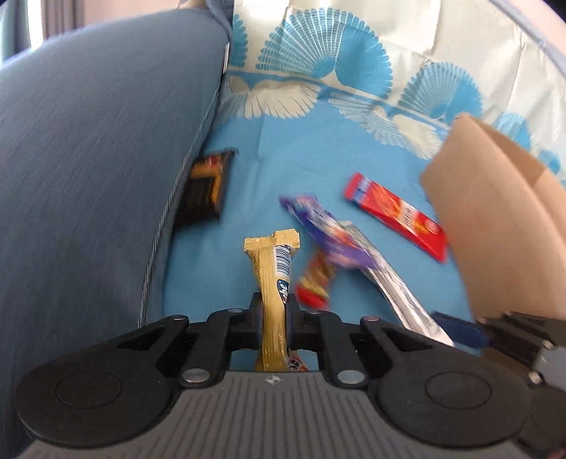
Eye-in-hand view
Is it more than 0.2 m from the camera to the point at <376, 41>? Yes
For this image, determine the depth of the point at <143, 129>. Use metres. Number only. 0.126
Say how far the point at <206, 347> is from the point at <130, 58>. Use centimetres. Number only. 17.2
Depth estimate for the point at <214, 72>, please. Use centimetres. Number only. 29.6
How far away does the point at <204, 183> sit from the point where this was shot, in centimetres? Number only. 24.8
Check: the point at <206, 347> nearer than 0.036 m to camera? No
